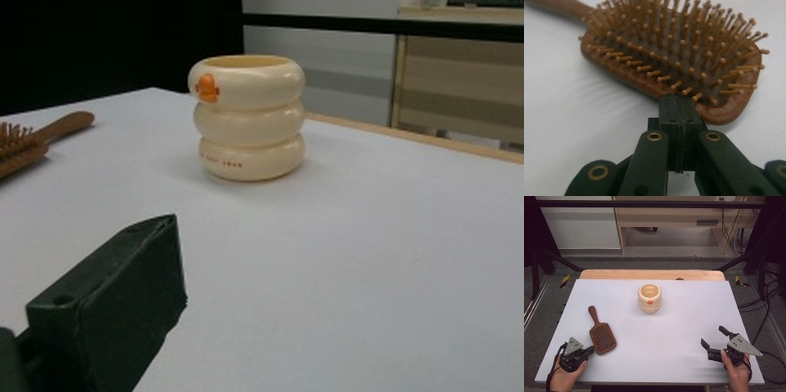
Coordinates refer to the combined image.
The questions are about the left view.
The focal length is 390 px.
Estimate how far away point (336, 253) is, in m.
0.259
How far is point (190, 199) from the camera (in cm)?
32.6
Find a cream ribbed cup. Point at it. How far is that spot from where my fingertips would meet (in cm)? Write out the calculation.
Where the fingertips would meet: pixel (351, 228), depth ≈ 11.2 cm
Cream ribbed cup: pixel (247, 117), depth ≈ 32.6 cm
Ahead = object depth - fingertip depth = 32.6 - 11.2 = 21.4 cm
Right of the fingertips ≈ -7.0 cm
Down from the fingertips ≈ -8.0 cm
Total distance = √(ahead² + right² + down²) = √(21.4² + (-7.0)² + (-8.0)²) = 23.9 cm
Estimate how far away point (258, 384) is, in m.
0.171
